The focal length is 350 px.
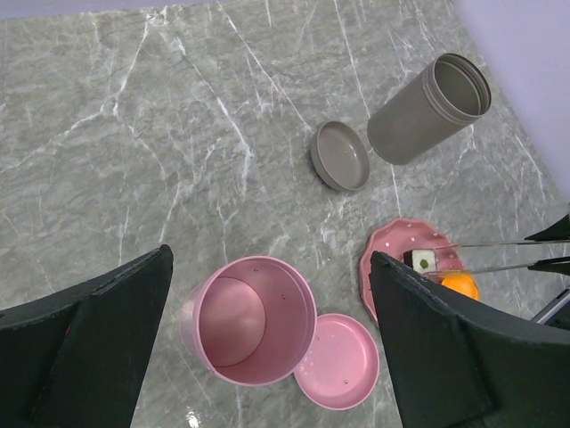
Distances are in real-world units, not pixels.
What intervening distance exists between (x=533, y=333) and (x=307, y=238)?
43.3 centimetres

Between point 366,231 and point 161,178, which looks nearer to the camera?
point 161,178

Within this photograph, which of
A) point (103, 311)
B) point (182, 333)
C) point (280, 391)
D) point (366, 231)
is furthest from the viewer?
point (366, 231)

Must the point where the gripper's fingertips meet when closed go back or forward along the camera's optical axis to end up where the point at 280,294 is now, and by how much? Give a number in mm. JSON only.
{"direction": "forward", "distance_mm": 221}

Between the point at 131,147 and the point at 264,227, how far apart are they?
20.1cm

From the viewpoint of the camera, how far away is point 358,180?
551 millimetres

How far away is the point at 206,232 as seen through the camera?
449 mm

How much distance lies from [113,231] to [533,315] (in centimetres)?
69.7

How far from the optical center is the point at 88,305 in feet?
0.289

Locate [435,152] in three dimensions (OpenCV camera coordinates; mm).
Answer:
(281, -118, 640)

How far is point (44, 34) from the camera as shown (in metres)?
0.445

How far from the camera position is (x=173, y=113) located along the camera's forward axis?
0.478 metres

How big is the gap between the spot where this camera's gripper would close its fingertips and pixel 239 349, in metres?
0.304

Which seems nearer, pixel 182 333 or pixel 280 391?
pixel 182 333

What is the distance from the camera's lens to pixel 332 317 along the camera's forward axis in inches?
18.04

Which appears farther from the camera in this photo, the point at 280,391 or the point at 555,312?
the point at 555,312

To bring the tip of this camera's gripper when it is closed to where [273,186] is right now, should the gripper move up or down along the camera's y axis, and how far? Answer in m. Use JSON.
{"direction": "up", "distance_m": 0.060}

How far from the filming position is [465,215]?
621 mm

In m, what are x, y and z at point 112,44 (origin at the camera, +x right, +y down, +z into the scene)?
(-0.236, -0.237, 0.475)

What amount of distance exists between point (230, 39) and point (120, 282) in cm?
53.4

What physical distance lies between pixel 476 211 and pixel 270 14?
50.5 cm

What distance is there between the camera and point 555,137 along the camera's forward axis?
761mm

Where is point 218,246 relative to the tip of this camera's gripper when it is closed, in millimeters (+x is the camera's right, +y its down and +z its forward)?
(-78, 21, 301)

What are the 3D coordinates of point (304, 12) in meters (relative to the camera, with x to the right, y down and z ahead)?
(0.037, -0.364, 0.621)

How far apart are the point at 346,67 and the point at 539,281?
533 millimetres

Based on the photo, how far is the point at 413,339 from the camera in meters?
0.099

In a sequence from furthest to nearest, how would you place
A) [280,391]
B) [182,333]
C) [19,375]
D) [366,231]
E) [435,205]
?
[435,205] → [366,231] → [280,391] → [182,333] → [19,375]
